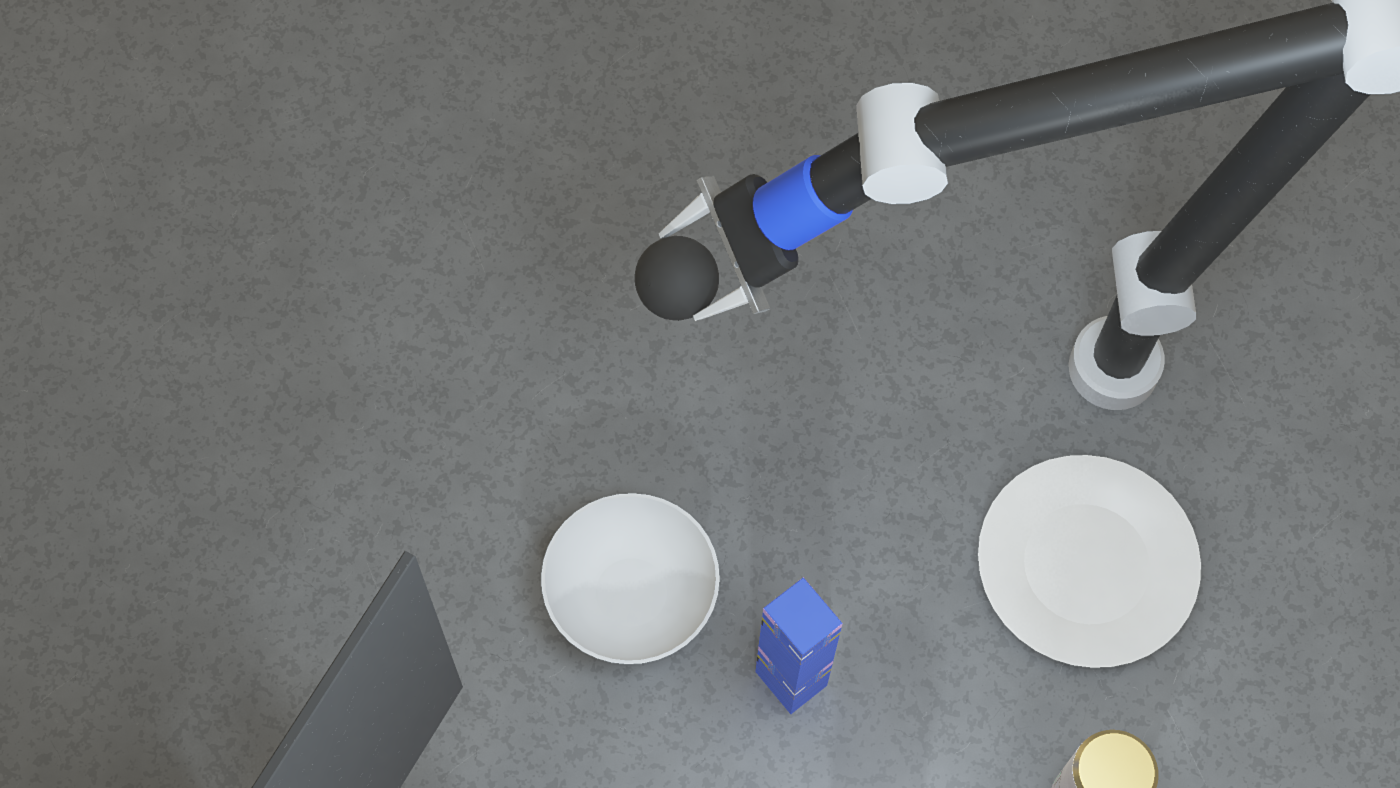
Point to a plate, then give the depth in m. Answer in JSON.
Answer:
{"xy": [1089, 561], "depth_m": 1.862}

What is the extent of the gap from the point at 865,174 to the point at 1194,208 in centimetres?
27.1

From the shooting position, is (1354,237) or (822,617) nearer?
(822,617)

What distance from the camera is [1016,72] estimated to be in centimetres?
204.7

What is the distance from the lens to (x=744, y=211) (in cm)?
164.7

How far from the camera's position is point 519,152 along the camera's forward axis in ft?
6.597

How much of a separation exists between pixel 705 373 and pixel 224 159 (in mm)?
490

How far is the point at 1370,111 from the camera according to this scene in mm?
2035

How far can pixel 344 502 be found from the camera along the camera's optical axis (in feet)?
6.170

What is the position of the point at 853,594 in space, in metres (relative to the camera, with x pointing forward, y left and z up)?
(1.853, -0.130, -0.170)

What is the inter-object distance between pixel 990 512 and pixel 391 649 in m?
0.625

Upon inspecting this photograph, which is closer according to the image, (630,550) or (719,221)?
(719,221)

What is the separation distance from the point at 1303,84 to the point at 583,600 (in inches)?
28.92

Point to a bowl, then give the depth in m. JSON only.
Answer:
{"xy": [630, 578], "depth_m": 1.853}

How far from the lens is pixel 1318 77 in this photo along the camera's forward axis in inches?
56.24

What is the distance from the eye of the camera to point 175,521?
1873 millimetres

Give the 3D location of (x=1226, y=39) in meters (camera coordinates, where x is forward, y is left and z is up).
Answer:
(1.439, -0.347, 0.234)

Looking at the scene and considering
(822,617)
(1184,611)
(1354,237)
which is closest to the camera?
(822,617)

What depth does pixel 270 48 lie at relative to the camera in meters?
2.050
